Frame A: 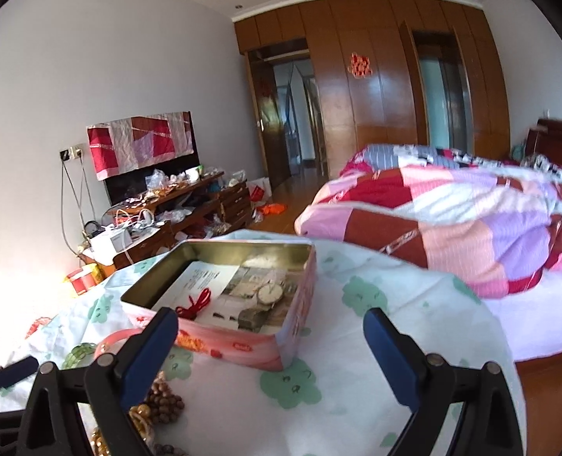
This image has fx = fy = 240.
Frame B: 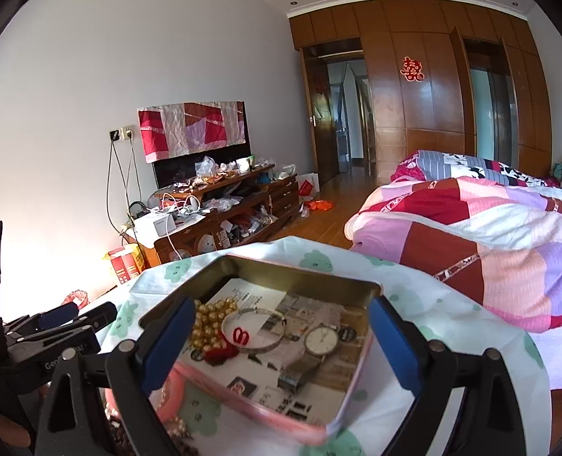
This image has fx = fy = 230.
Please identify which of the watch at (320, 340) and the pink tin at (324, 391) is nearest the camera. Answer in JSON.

{"estimate": "pink tin"}

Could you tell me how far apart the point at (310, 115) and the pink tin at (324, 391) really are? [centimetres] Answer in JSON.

{"estimate_cm": 319.5}

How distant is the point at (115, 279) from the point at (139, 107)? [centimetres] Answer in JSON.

{"estimate_cm": 112.6}

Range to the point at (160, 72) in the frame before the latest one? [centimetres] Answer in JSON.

{"estimate_cm": 156.3}

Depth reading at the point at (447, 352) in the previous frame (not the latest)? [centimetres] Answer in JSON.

{"estimate_cm": 14.3}

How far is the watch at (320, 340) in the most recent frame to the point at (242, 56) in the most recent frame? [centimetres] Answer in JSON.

{"estimate_cm": 248.8}

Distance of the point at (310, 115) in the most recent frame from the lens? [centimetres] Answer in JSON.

{"estimate_cm": 285.5}

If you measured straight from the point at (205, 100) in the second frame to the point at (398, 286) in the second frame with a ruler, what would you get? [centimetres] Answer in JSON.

{"estimate_cm": 191.3}

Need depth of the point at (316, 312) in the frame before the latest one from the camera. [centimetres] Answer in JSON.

{"estimate_cm": 23.6}

